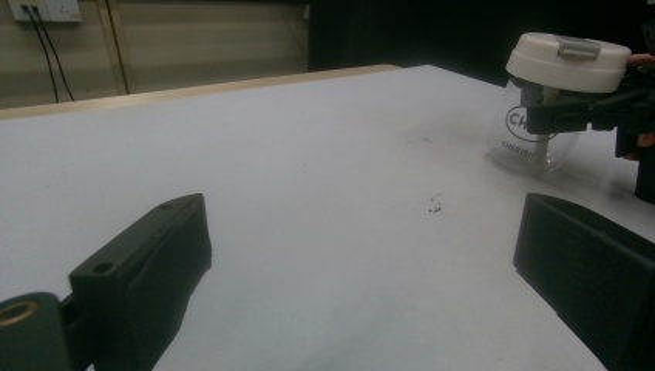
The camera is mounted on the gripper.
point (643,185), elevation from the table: 0.6 inches
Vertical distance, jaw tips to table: 3.1 inches
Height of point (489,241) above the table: 0.0 inches
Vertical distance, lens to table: 5.7 inches
